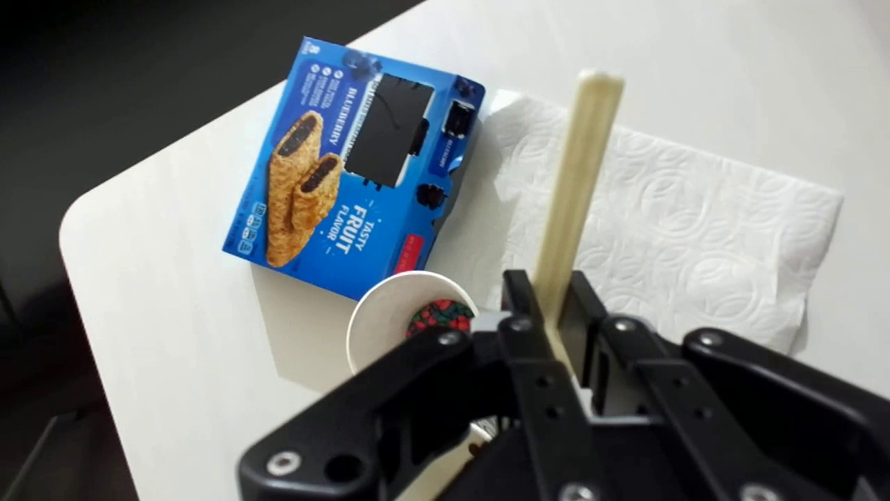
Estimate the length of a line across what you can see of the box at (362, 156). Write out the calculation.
Real span ≈ 19.4 cm
Endpoints: (316, 285), (398, 60)
Span in pixels = √((398 − 316)² + (285 − 60)²) = 239 px
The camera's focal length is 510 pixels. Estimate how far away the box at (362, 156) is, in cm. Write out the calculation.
Distance from the camera = focal length × real span ÷ span in pixels = 510 × 19.4 ÷ 239 = 41.4 cm
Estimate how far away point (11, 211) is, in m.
0.83
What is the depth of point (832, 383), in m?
0.10
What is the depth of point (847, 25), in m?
0.40
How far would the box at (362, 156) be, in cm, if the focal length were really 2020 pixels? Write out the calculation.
Distance from the camera = focal length × real span ÷ span in pixels = 2020 × 19.4 ÷ 239 = 164.0 cm
